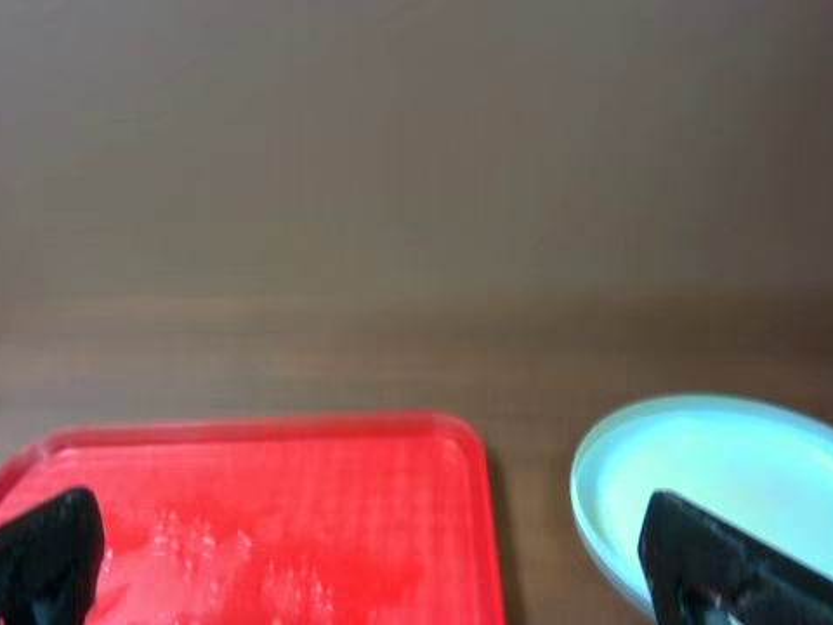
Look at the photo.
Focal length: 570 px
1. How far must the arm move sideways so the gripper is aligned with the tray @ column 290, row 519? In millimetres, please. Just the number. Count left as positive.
+59
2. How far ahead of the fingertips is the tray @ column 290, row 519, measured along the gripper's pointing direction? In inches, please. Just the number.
9.0
